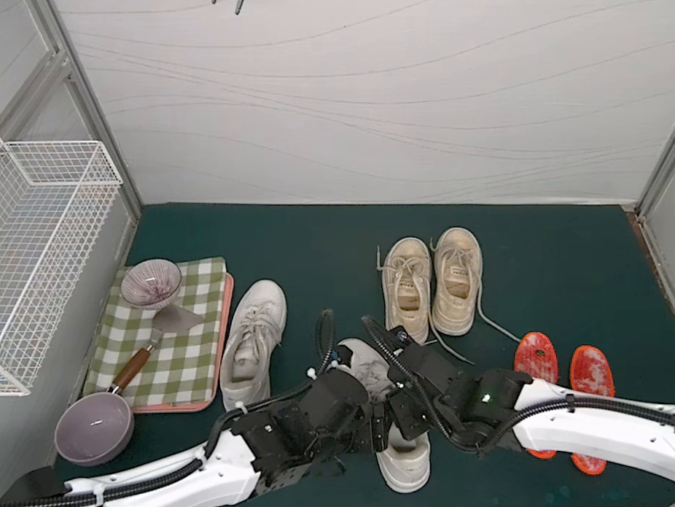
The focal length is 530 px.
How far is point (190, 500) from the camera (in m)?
0.503
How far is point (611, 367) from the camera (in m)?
0.972
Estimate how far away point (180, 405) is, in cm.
92.2
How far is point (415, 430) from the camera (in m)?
0.739
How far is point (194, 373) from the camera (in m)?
0.961
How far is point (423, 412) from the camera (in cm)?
64.0
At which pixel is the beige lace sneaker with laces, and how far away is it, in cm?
(458, 264), 105.2 cm
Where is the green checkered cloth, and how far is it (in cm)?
(184, 369), 96.6 cm
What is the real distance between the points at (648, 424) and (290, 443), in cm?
37.0
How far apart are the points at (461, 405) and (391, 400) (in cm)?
13.6
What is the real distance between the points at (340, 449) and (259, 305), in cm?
37.3
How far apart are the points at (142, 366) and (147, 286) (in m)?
0.181
